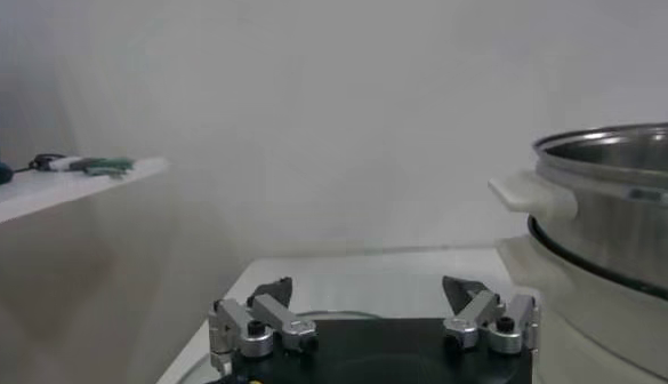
From the spot at pixel (443, 172), how far is the spot at pixel (429, 165) in metres?

Close to 0.026m.

Which one's nearer, the spot at pixel (85, 377) or the spot at pixel (628, 37)?

It's the spot at pixel (628, 37).

How far away from the viewer does the spot at pixel (504, 47) sit in metres?

Around 0.573m.

Estimate the camera's range to the spot at pixel (199, 186). [metres]

0.697m.

How far does the camera sit from the spot at pixel (585, 5) in metres?

Somewhere near 0.544m.

